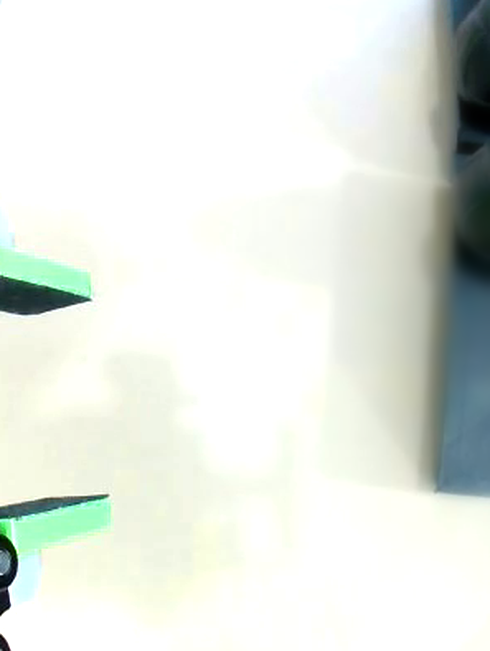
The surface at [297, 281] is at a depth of 41 cm.
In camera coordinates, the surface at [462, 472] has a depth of 32 cm.
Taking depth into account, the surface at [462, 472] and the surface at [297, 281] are 17 cm apart.
